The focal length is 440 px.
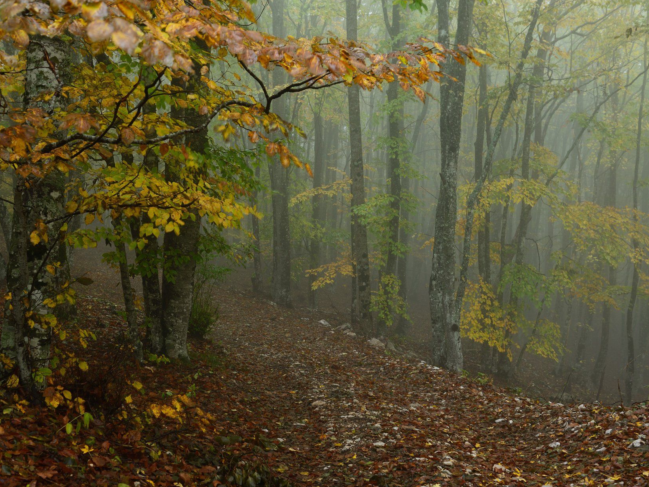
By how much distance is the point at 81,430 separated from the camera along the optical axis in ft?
11.2

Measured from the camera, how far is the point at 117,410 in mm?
3890

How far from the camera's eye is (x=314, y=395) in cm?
689

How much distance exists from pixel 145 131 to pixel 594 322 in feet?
107

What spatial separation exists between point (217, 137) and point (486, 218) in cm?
1430

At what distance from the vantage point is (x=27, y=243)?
334 cm

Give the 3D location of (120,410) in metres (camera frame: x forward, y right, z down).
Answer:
(3.96, -1.87, 1.53)

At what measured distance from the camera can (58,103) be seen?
3498 millimetres

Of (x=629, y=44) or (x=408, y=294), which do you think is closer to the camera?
(x=629, y=44)

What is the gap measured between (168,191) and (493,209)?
22.4 metres

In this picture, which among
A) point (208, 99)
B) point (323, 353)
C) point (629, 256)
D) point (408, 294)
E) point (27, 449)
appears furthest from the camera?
point (408, 294)

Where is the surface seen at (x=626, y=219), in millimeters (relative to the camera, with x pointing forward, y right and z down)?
(15480, 10072, -813)

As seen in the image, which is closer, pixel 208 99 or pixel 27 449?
pixel 27 449

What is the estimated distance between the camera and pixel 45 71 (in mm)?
3499

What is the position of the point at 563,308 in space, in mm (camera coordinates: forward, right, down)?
(30357, 15715, 4317)

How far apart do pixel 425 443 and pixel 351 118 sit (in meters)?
9.98

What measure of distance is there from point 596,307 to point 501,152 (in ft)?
38.6

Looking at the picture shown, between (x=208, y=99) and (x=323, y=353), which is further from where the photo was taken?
(x=323, y=353)

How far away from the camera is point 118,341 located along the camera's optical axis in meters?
6.03

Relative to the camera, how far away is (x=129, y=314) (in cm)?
539

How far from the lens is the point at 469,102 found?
59.7 feet

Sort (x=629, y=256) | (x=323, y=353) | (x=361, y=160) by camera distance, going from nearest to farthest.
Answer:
(x=323, y=353) < (x=361, y=160) < (x=629, y=256)

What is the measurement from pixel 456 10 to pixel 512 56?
12.1 feet
